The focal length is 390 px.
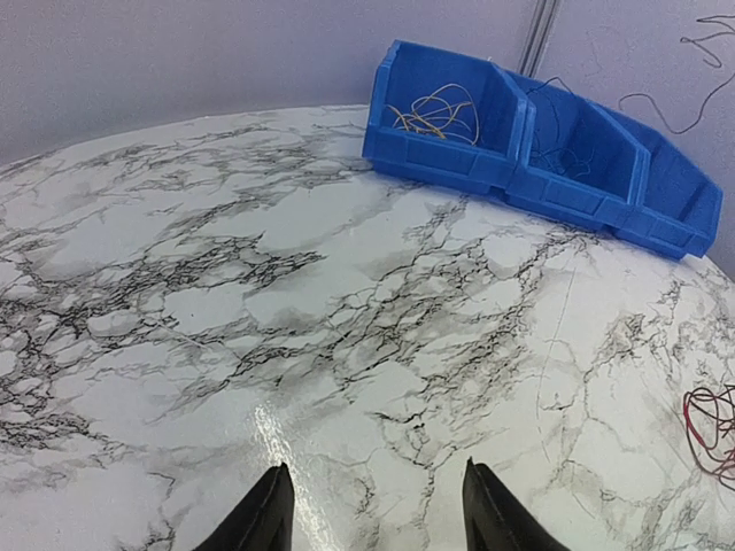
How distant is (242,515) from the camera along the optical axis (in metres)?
0.07

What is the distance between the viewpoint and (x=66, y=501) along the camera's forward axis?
0.442 ft

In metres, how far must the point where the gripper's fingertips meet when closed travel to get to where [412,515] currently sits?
0.10

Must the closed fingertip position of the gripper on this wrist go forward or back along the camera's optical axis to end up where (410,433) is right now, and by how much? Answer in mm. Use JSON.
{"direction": "forward", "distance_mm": 113}

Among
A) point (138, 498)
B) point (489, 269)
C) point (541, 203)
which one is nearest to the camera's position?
point (138, 498)

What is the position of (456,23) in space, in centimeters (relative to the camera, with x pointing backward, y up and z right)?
(-56.6, 45.6, 14.3)

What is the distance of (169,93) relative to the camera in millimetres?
432

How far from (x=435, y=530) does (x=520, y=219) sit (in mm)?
321

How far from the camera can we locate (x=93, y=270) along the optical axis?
0.806 feet

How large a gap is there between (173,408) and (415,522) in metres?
0.14

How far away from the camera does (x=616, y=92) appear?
0.56 metres

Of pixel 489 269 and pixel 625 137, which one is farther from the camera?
pixel 625 137

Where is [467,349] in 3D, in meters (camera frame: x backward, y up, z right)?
(-0.256, -0.045, 0.063)

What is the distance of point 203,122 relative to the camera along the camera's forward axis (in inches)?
17.65

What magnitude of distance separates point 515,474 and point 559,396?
7.1 cm

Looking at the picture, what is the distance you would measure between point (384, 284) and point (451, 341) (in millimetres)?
66

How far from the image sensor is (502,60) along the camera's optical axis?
66.8 cm

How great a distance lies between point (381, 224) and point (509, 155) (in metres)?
0.15

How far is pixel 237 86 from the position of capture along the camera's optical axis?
47.9 cm

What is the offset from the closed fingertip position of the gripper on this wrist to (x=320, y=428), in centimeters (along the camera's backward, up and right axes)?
(-10.6, -2.6, -3.0)

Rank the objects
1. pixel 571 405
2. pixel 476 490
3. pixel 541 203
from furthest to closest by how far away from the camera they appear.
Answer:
pixel 541 203, pixel 571 405, pixel 476 490

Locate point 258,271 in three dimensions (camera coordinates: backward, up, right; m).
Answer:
(-0.276, 0.009, -0.085)

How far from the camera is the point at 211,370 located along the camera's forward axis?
212 millimetres

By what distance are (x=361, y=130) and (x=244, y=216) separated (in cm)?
24.2

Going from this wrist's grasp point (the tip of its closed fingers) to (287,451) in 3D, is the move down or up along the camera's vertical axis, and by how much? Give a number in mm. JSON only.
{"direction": "down", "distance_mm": 35}

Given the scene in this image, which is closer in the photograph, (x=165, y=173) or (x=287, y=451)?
(x=287, y=451)

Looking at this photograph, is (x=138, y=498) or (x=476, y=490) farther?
(x=138, y=498)
